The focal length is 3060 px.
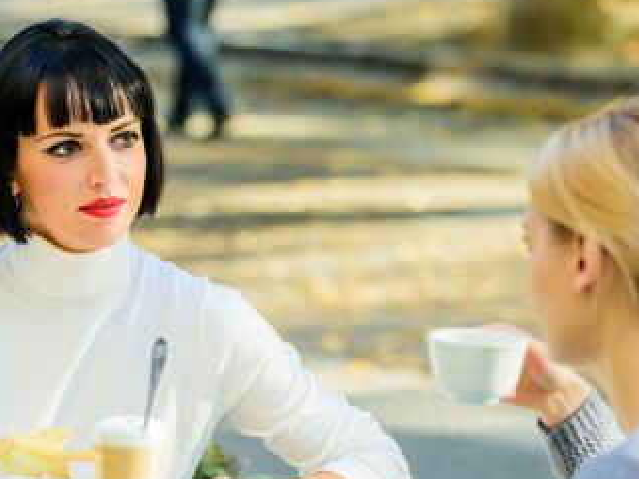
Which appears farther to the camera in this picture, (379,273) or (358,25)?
(358,25)

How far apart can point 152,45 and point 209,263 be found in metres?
13.1

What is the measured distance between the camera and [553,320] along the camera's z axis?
3562 mm

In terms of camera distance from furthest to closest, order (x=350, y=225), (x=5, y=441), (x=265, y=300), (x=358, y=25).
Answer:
(x=358, y=25) > (x=350, y=225) > (x=265, y=300) > (x=5, y=441)

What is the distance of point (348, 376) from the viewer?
34.3ft

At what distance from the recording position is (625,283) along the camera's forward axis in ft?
11.3

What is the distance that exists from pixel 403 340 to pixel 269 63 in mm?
13524

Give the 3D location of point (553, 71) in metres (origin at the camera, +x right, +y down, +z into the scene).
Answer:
(1.69, -1.21, 22.21)

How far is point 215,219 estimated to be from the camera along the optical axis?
15186 millimetres

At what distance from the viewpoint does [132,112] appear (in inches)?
186

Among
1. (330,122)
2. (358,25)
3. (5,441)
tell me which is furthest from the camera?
(358,25)

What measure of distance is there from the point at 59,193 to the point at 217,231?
32.8 ft

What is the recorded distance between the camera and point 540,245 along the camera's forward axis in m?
3.54

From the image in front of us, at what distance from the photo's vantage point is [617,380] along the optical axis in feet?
11.6

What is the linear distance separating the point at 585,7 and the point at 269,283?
10.9 meters

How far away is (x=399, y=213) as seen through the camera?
1553 cm

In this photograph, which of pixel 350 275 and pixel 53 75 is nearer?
pixel 53 75

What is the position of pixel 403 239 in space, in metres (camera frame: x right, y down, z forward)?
(0.40, 0.00, 14.51)

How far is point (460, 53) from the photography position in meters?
23.6

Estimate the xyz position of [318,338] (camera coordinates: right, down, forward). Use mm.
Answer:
(-4, 374, 11572)

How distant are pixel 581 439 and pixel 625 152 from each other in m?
1.07

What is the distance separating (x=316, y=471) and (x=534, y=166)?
51.6 inches

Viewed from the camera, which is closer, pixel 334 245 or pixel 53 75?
pixel 53 75
